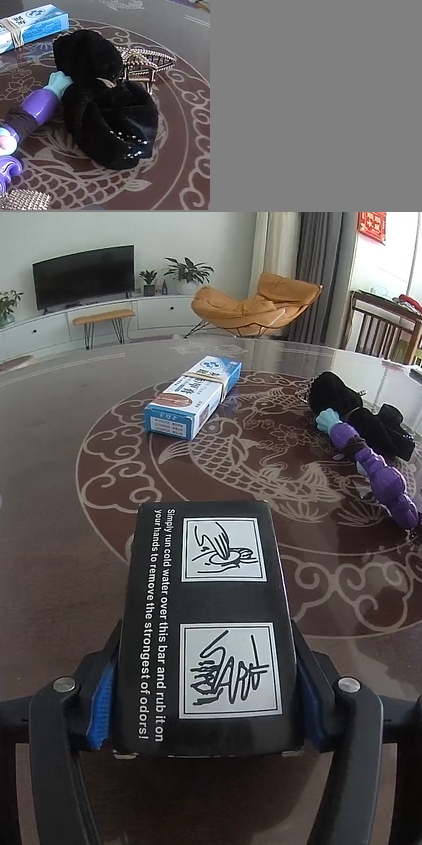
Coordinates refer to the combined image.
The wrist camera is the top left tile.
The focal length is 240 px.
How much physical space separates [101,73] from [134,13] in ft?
0.74

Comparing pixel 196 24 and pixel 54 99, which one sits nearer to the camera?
pixel 54 99

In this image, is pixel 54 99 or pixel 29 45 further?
pixel 29 45

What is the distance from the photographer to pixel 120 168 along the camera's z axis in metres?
0.14

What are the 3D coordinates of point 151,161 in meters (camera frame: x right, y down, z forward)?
(0.033, 0.038, 0.161)

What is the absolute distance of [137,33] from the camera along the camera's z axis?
0.30 meters

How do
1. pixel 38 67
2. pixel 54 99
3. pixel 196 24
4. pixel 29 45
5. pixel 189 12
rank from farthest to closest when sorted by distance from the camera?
pixel 189 12
pixel 196 24
pixel 29 45
pixel 38 67
pixel 54 99

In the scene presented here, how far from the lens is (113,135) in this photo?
0.441 feet

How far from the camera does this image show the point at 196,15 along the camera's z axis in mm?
398

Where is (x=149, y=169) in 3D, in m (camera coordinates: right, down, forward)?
(0.032, 0.042, 0.156)

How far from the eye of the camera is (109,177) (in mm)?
148

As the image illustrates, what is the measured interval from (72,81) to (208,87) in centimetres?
14.8

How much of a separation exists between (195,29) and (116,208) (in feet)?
1.03

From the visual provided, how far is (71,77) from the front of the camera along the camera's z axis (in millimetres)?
172

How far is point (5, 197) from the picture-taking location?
0.316 ft

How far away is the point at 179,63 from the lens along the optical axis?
0.26 metres

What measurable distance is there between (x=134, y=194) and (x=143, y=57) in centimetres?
11.7
